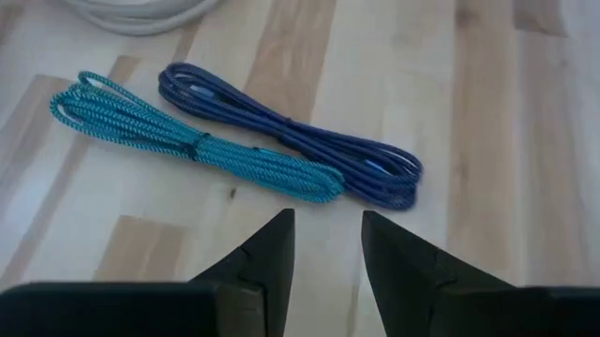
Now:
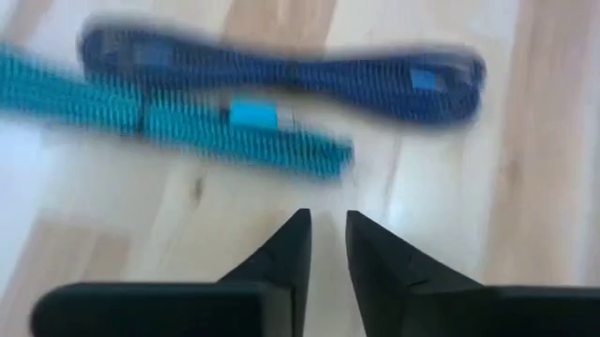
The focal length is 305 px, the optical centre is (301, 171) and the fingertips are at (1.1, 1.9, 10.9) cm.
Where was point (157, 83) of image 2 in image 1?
[205, 121]
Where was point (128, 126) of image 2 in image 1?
[185, 152]
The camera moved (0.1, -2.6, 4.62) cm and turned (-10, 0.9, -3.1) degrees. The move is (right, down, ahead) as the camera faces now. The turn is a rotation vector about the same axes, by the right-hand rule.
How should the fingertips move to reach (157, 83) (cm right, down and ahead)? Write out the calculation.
Match in image 1: (205, 121)
Lens distortion: small
Corrected for the turn = (205, 121) rotated by (10, -0.9, 3.1) degrees = (199, 58)
Disparity in x = 199 − 157 = 42 px
Pixels from centre = 199 − 301 = -102 px
Depth = (focal length × move right − pixels from centre × move ahead) / disparity = (305 × 0.1 − (-102) × 4.62) / 42 = (30.5 − (-471.24)) / 42 = 501.74 / 42 = 11.9 cm
Right of the camera = (x − centre x) × depth / focal length = (157 − 301) × 11.9 / 305 = -5.6 cm
Down from the camera = (y − centre y) × depth / focal length = (83 − 171) × 11.9 / 305 = -3.4 cm
Offset = (right, down, depth) − fingertips = (-5.6, -3.4, 11.9) − (1.1, 1.9, 10.9) = (-6.7, -5.3, 1.0) cm
Between the fingers? no
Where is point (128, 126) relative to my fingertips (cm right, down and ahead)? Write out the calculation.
Match in image 1: (185, 152)
Lens distortion: small
Corrected for the turn = (185, 152) rotated by (10, -0.9, 3.1) degrees = (179, 90)
Disparity in x = 179 − 128 = 51 px
Pixels from centre = 179 − 301 = -122 px
Depth = (focal length × move right − pixels from centre × move ahead) / disparity = (305 × 0.1 − (-122) × 4.62) / 51 = (30.5 − (-563.64)) / 51 = 594.14 / 51 = 11.6 cm
Right of the camera = (x − centre x) × depth / focal length = (128 − 301) × 11.6 / 305 = -6.6 cm
Down from the camera = (y − centre y) × depth / focal length = (126 − 171) × 11.6 / 305 = -1.7 cm
Offset = (right, down, depth) − fingertips = (-6.6, -1.7, 11.6) − (1.1, 1.9, 10.9) = (-7.7, -3.6, 0.7) cm
Between the fingers? no
